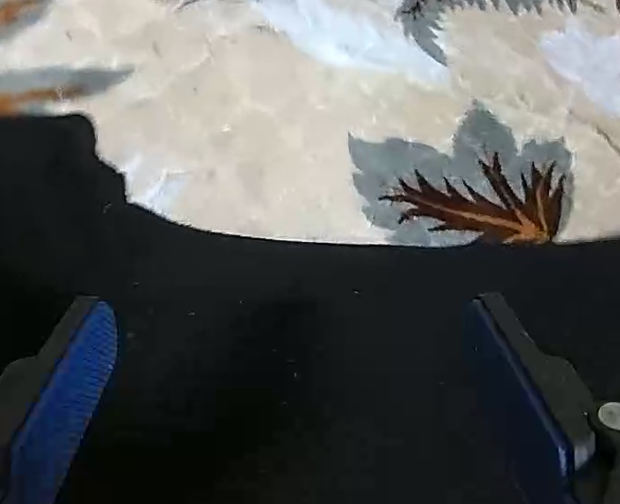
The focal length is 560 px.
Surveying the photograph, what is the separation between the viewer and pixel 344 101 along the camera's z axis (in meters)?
0.23

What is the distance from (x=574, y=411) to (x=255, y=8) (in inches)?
8.27

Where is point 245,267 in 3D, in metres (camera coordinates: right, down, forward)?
(-0.019, 0.005, 0.165)

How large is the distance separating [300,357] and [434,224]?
3.75 inches

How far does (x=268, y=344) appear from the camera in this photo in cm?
16.3

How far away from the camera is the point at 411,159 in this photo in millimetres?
241

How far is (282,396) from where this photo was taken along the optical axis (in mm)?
163

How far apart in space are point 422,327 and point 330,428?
4.9 centimetres

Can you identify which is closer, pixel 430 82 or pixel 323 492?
pixel 323 492

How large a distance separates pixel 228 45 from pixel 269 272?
0.10m

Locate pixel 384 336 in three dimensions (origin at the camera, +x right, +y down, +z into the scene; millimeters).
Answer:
(25, 28, 185)

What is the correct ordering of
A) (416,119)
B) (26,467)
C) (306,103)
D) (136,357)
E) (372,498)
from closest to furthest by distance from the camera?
(26,467) → (136,357) → (372,498) → (306,103) → (416,119)

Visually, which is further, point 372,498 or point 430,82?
point 430,82

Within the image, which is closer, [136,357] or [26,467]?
[26,467]

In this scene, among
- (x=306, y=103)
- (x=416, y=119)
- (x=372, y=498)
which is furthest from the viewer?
(x=416, y=119)

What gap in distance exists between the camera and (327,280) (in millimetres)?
182

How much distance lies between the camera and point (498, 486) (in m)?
0.18

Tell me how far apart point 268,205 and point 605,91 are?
27.9cm

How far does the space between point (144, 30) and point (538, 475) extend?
0.20m

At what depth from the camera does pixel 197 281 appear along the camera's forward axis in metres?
0.15

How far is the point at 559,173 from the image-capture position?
28.4 centimetres

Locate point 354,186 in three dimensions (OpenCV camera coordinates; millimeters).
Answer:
(17, -26, 221)

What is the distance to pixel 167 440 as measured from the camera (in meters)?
0.15
